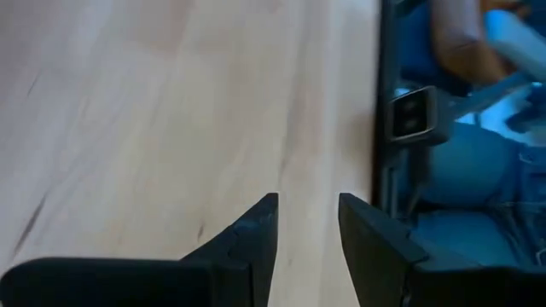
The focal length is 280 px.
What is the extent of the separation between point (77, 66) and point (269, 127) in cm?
12.7

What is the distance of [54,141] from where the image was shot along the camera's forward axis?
0.150m

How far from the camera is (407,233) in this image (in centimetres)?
7.2

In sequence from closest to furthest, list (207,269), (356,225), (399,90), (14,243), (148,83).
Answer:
(207,269)
(356,225)
(14,243)
(148,83)
(399,90)

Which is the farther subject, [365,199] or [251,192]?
[365,199]

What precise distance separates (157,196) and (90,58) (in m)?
0.093

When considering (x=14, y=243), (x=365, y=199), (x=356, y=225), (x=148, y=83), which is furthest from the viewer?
(x=365, y=199)

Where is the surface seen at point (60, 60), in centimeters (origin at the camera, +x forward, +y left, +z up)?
(15.8, 12.5, 5.6)

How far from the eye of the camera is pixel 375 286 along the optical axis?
0.074 m

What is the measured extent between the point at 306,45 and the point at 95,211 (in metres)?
0.204

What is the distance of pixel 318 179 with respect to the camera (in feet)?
0.735

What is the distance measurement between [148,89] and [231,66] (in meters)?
0.063

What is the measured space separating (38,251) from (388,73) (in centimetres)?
30.5

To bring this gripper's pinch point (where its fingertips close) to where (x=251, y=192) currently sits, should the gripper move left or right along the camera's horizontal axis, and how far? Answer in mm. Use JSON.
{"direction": "left", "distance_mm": 27}

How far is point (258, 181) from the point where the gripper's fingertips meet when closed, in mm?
93

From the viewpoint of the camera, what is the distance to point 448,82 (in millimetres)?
756

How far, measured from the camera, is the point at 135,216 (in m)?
0.160

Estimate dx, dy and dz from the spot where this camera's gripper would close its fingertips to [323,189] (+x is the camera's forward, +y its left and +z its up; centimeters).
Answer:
(11.5, -2.9, -0.8)

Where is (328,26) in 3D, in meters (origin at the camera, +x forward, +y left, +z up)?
(0.264, -0.051, 0.125)

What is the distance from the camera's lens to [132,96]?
0.565ft

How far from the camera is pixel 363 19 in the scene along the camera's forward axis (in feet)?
0.947

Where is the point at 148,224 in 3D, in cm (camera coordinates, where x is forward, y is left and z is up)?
(16.3, 7.5, -4.0)

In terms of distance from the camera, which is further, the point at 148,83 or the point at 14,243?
the point at 148,83

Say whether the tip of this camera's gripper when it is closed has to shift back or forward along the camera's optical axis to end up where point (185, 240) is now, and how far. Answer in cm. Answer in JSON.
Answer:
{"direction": "forward", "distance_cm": 6.1}

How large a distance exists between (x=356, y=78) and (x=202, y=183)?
7.00 inches

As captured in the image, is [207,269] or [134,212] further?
[134,212]

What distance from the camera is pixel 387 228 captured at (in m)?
0.074
